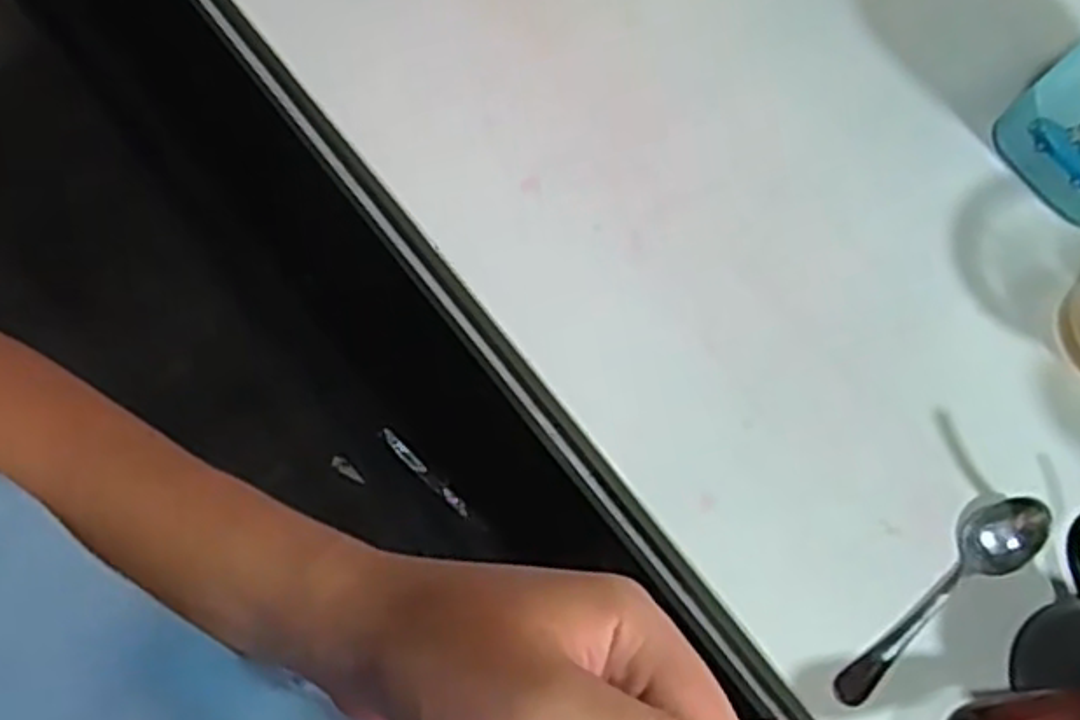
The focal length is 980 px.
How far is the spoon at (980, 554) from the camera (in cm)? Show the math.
Edge pixels: (832, 686), (1045, 504)
Physical size parallel to the image plane ≈ 13.3 cm
Apparent size = √((1045 − 832)² + (686 − 504)²) = 280 px
Depth = focal length × physical size ÷ apparent size = 980 × 13.3 ÷ 280 = 46.5 cm
